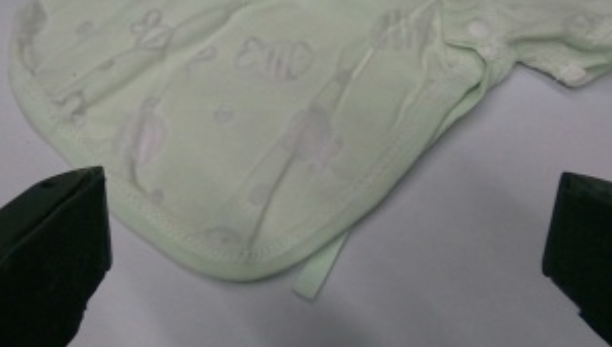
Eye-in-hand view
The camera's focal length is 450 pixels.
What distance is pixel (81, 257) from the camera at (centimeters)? 7.6 cm.
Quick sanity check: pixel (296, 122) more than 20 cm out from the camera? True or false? False.
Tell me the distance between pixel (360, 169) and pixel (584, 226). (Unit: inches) 3.2 in.
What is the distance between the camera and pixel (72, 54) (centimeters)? 19.5 cm.
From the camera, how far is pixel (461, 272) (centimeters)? 14.1 cm.
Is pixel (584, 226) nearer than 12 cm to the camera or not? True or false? True.
